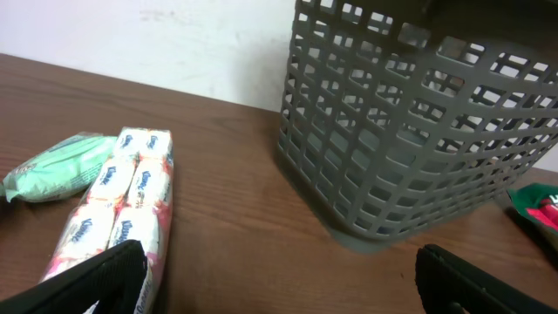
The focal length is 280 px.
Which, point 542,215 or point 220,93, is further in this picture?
point 220,93

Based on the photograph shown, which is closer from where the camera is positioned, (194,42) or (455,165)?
(455,165)

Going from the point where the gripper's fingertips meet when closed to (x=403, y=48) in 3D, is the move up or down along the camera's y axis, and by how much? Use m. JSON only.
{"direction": "up", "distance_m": 0.114}

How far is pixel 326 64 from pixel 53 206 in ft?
1.025

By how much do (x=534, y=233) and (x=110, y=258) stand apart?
24.86 inches

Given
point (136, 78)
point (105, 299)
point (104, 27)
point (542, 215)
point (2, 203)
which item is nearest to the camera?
point (105, 299)

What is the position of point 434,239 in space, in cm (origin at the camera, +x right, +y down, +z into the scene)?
(21.7, 11.6, 39.6)

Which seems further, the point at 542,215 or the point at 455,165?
the point at 542,215

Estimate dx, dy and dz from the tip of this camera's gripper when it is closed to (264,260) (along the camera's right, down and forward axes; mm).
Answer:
(-16, 74, 201)

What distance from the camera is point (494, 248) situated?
41.4 centimetres

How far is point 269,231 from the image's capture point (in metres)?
0.332

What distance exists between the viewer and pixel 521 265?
397mm

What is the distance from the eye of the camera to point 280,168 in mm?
447

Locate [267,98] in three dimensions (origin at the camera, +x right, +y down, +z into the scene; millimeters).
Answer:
(-29, -127, 617)

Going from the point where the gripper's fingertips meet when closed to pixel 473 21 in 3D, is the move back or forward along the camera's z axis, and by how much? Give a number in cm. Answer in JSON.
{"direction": "forward", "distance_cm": 7.8}

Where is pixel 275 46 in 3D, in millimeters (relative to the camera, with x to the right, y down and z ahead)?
(-9, -218, 557)

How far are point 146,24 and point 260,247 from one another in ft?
1.541

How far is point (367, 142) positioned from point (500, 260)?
11.72 inches

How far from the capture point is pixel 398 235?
0.349 meters

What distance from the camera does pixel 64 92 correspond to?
47.6 cm

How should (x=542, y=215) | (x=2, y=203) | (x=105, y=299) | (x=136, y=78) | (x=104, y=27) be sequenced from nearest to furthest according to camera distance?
(x=105, y=299)
(x=2, y=203)
(x=542, y=215)
(x=104, y=27)
(x=136, y=78)

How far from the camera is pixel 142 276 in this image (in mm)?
96

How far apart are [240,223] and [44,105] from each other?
366 millimetres

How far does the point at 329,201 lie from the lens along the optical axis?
1.101ft

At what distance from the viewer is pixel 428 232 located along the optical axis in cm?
40.6

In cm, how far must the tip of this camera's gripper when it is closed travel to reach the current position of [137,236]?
15.7

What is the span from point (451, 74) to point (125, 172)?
0.274 meters
